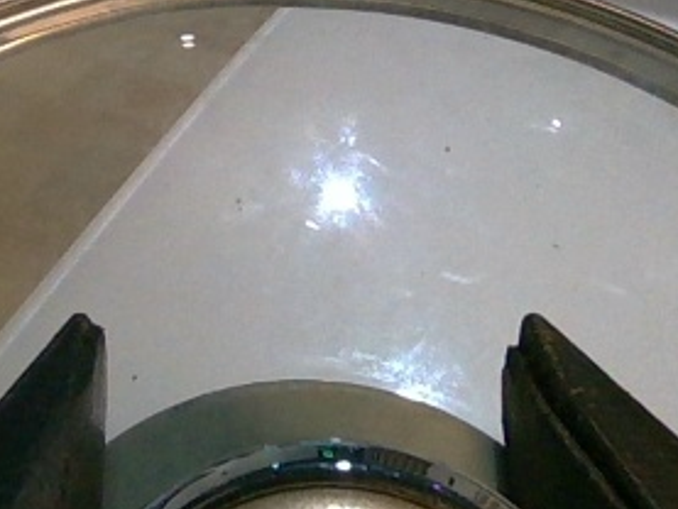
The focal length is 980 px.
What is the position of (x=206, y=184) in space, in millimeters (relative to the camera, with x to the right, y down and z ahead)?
(-72, -38, 524)

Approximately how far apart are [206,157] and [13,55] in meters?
0.369

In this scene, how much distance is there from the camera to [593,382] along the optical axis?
92mm

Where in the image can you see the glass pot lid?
[167, 67]

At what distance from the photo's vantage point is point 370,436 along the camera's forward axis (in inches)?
3.26

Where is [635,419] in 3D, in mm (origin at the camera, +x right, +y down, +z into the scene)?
(24, 14, 88)

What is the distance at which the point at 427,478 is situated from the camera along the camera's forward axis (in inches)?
3.10

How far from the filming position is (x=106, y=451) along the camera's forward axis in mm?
90

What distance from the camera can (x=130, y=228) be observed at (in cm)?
51.5

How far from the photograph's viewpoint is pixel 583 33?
6.57 inches

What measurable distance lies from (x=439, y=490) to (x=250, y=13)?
0.111m

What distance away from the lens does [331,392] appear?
89 mm

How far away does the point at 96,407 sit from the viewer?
8.7 cm
